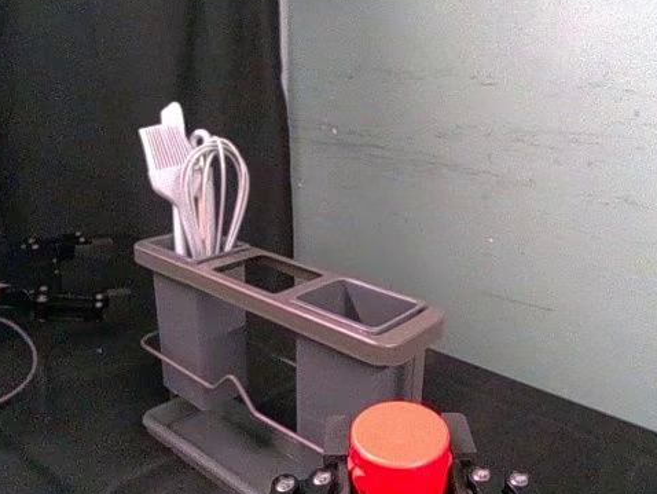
In camera coordinates, the point at (84, 373) has a depth of 533 millimetres.
Relative to the camera, the point at (274, 190) sits at a depth of 1058 millimetres.
The camera sees the point at (30, 303) at a depth of 450 millimetres.
The point at (186, 161) and the point at (30, 183) differ in depth, and the closer of them is the point at (186, 161).
